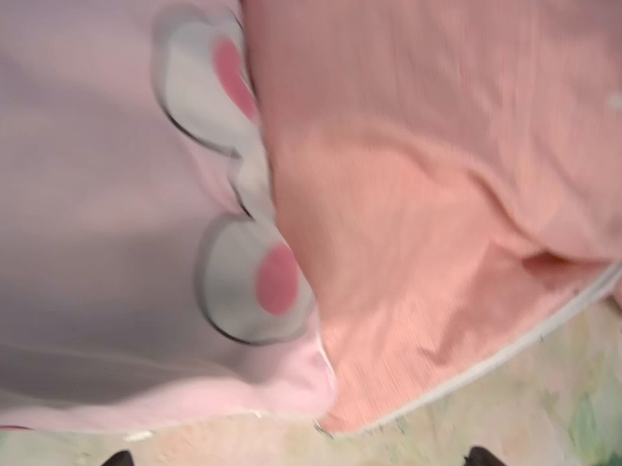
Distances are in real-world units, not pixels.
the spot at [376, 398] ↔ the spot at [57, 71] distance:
0.22 m
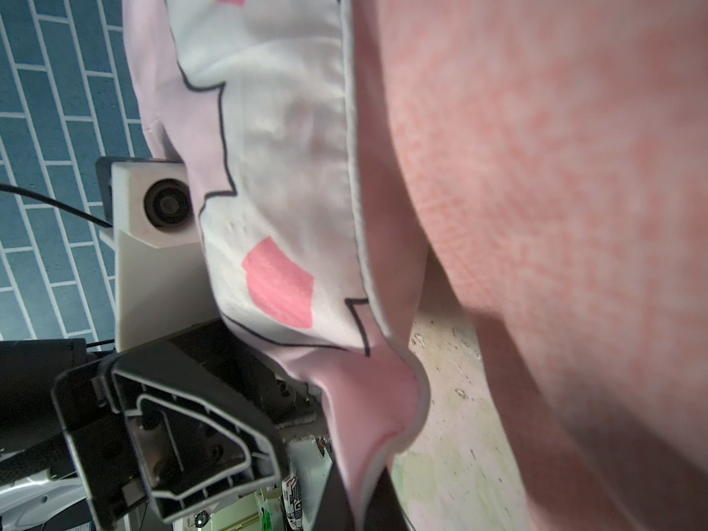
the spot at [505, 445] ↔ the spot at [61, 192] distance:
0.68 m
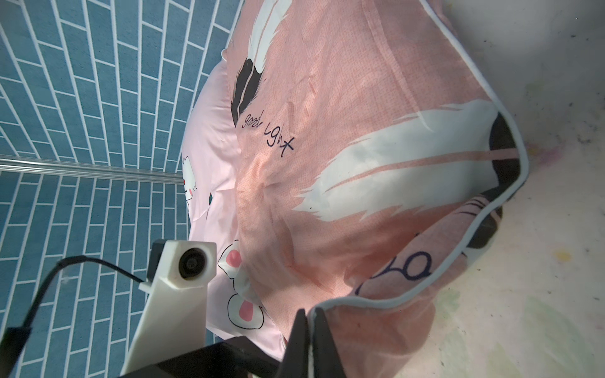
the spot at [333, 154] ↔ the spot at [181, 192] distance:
0.91 m
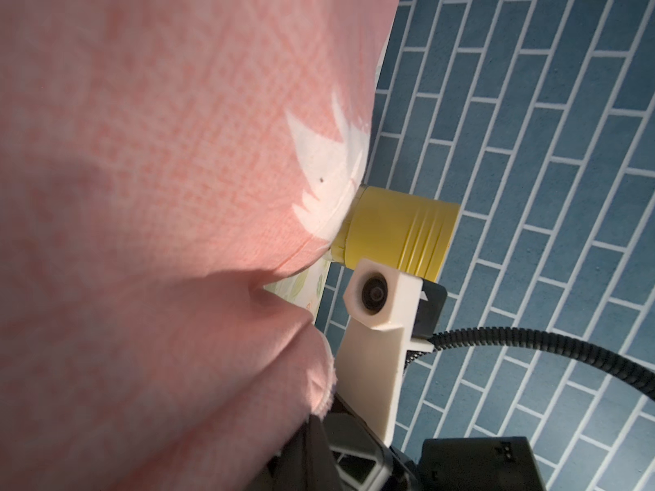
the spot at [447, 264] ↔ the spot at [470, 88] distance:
0.25 m
